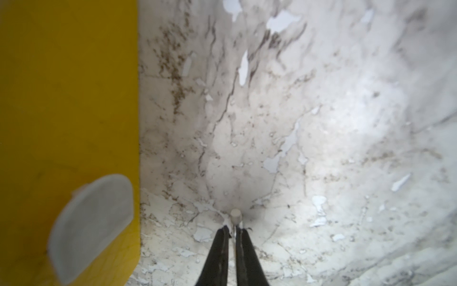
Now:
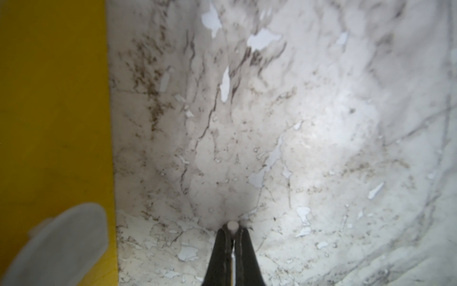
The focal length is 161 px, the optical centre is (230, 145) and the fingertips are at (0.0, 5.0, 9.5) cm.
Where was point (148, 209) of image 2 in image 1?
[168, 189]
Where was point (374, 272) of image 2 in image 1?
[396, 272]
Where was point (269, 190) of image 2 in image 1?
[284, 176]
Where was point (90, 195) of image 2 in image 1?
[119, 169]
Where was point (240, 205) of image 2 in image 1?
[254, 190]
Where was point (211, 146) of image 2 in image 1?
[228, 130]
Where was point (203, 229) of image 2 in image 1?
[218, 212]
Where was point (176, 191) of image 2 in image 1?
[194, 173]
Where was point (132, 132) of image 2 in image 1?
[156, 114]
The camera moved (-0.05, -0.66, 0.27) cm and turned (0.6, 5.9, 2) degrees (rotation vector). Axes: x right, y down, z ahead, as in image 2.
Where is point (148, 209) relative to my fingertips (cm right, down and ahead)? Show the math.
Same point in image 1: (168, 189)
Lens distortion: small, but non-square pixels can throw off triangulation
Estimated depth ≈ 9.4 cm
Right of the camera ≈ -4.8 cm
Down from the camera ≈ 3.5 cm
From the fingertips = (right, down, depth) - fingertips = (-4.8, 3.5, 9.4) - (0.0, 5.0, 9.5) = (-4.8, -1.5, -0.1) cm
Is that point where the fingertips would close? maybe
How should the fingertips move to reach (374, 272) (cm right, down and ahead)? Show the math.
Same point in image 1: (396, 272)
Lens distortion: small
Without the rotation = (396, 272) rotated by (-0.6, -5.9, -2) degrees = (370, 258)
Parallax in y = 258 - 272 = -14 px
Pixels from centre = 258 - 145 = 113 px
Depth = (focal length * move down - pixels from centre * move ahead) / parallax = (161 * (-0.66) - 113 * 0.27) / (-14) = (-106.26 - 30.51) / (-14) = -136.77 / (-14) = 9.8 cm
Right of the camera ≈ 8.8 cm
Down from the camera ≈ 7.3 cm
From the fingertips = (right, down, depth) - fingertips = (8.8, 7.3, 9.8) - (0.0, 5.0, 9.5) = (8.8, 2.3, 0.3) cm
Is that point where the fingertips would close? no
